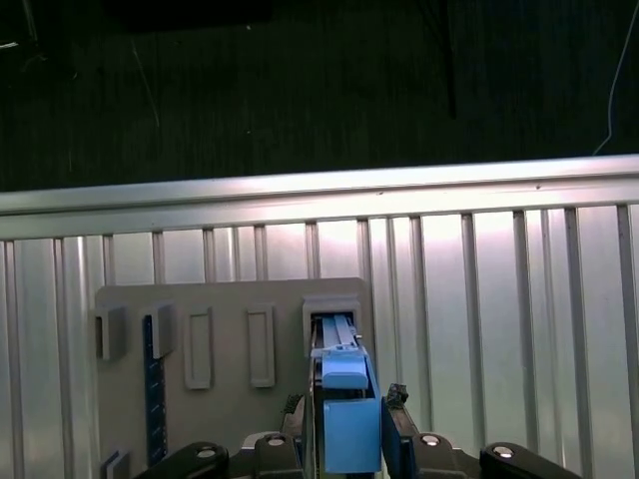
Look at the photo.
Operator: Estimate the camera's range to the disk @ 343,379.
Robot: about 139 mm
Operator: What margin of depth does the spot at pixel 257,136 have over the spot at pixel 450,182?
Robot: about 816 mm
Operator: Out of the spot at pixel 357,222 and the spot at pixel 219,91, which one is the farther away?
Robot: the spot at pixel 219,91
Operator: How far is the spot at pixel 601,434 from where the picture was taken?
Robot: about 295 mm
